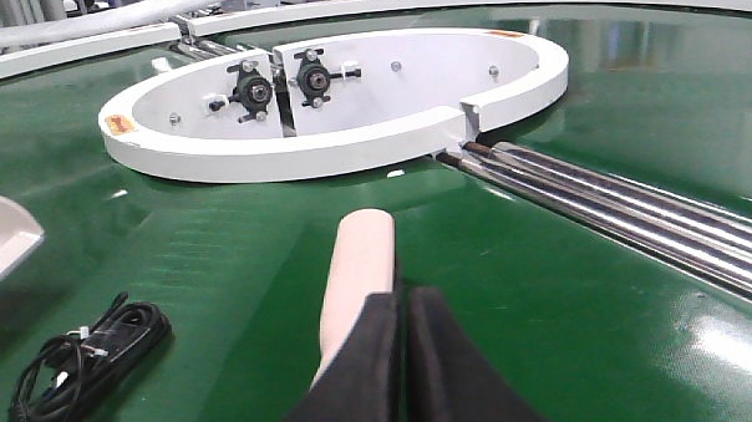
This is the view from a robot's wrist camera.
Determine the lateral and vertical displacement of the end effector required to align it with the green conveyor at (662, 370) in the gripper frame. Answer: right: 0.15m, then down: 0.15m
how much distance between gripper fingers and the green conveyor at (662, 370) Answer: 0.27m
